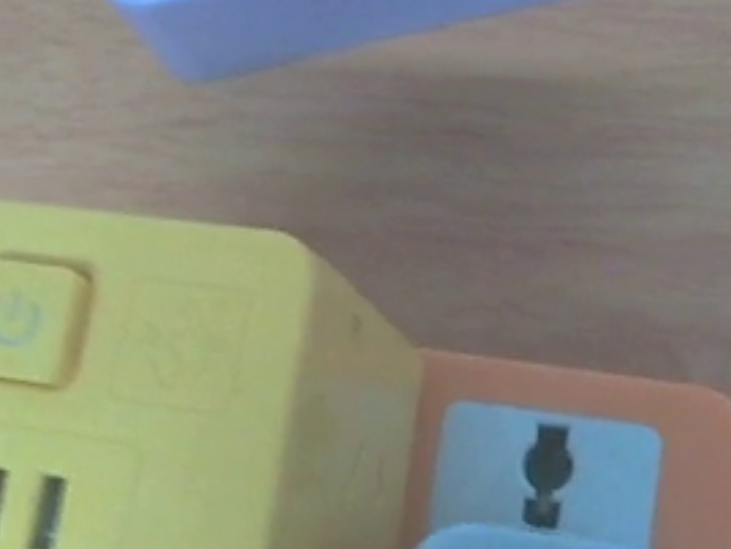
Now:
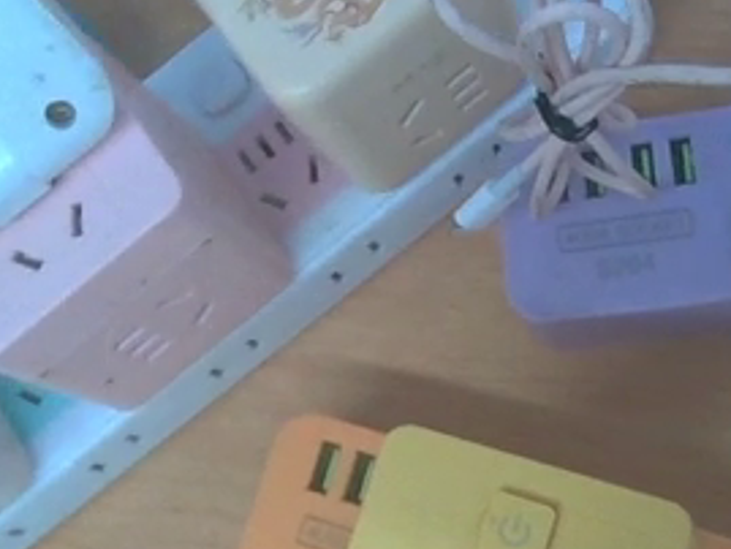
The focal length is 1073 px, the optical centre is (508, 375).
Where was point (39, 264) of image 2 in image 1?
out of view
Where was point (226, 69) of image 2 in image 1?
out of view
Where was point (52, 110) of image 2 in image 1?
out of view
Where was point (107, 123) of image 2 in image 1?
out of view
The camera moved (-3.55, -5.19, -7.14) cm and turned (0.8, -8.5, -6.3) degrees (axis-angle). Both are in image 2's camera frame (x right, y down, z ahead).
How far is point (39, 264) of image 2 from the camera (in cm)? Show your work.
Match in image 1: out of view, so can't triangulate
Estimated depth ~ 22.2 cm
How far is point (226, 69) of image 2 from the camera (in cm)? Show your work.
Match in image 1: out of view, so can't triangulate
Estimated depth ~ 28.8 cm
